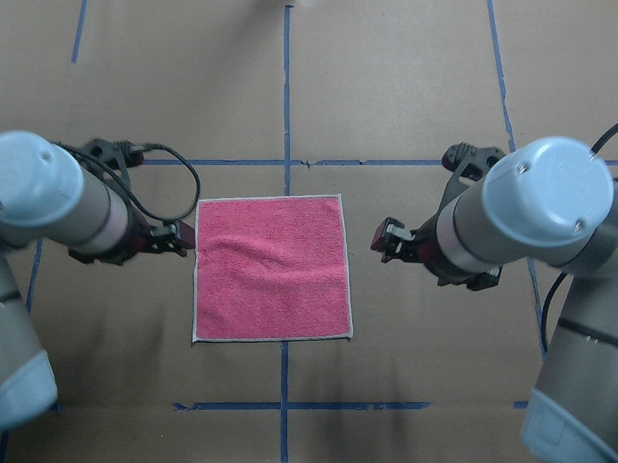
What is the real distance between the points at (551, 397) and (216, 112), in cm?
72.1
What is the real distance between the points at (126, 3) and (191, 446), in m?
0.83
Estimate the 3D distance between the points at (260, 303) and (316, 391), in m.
0.16
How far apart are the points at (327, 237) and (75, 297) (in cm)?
41.3
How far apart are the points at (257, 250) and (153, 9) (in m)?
0.55
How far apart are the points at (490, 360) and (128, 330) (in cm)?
55.7
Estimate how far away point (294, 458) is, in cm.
73.3
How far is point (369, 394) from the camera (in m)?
0.76
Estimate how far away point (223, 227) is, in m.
0.85
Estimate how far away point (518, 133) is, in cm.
92.7
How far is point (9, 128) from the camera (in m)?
0.92
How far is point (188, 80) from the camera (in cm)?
95.6
